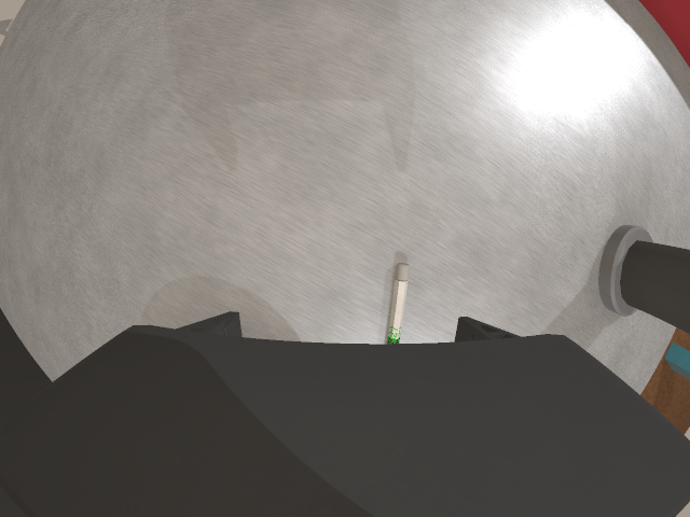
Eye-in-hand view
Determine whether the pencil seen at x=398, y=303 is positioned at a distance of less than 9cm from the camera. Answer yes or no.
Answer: No
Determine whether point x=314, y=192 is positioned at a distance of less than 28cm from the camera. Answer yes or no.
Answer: Yes
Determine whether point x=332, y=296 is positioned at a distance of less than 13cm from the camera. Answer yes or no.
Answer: No
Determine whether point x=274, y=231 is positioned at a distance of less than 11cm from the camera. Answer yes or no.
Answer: No
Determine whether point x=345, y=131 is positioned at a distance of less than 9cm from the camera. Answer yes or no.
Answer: No
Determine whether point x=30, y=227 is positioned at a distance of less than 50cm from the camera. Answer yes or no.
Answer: Yes
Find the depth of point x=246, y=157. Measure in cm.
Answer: Around 18.9cm.
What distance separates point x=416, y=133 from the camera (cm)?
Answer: Point x=416, y=133 sits about 18.2cm away.
